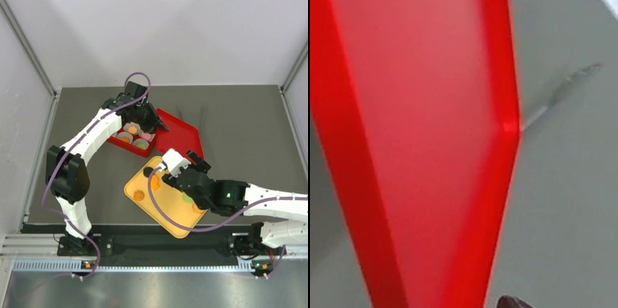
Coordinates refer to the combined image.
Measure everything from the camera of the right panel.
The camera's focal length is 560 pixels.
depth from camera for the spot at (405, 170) The camera is 19.4cm from the spot at (405, 170).
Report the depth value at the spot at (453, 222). Maybe 26.4cm.
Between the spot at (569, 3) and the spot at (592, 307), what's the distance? approx 31.9cm
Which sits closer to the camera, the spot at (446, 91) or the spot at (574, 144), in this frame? The spot at (446, 91), I think.
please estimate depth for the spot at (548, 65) About 57.4cm.
